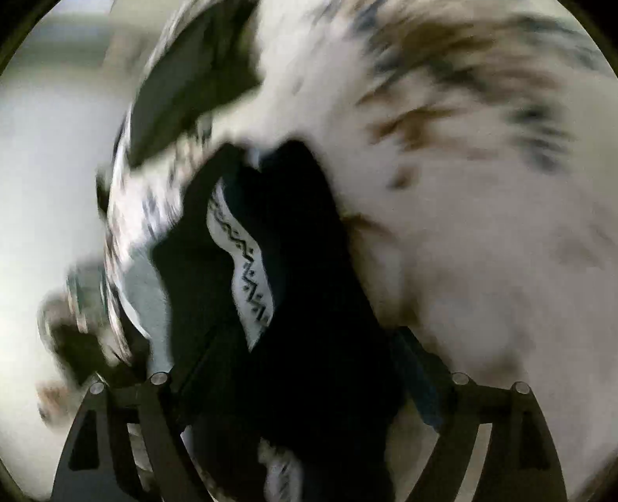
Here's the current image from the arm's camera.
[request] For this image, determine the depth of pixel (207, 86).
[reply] 20.7cm
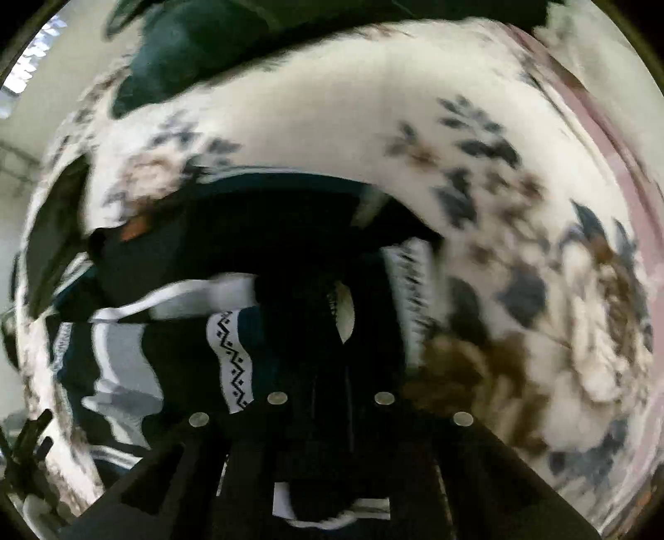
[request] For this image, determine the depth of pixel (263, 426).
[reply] 7.0cm
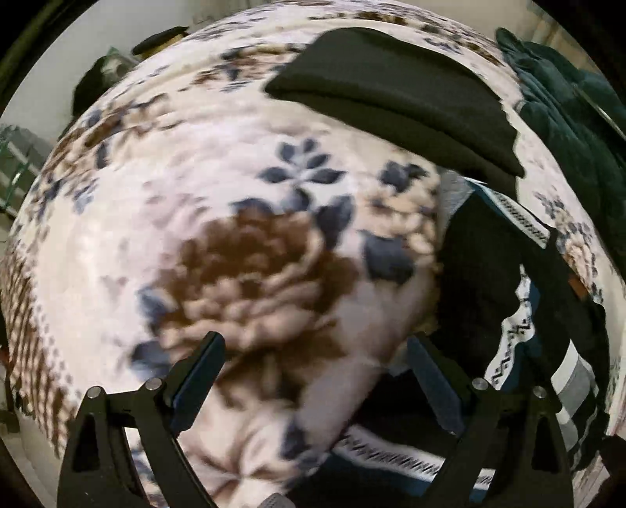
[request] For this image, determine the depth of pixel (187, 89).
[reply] 25.9cm
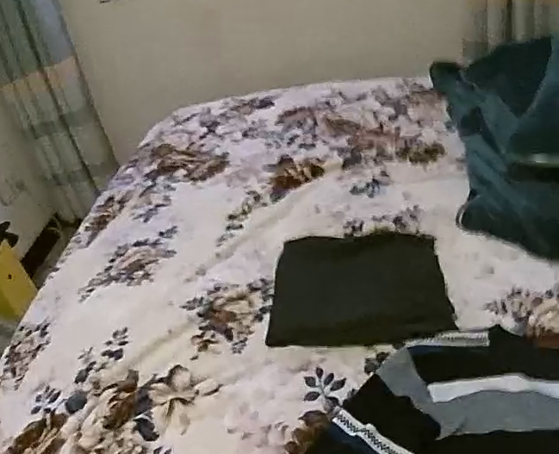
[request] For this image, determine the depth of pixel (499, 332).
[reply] 74.7cm
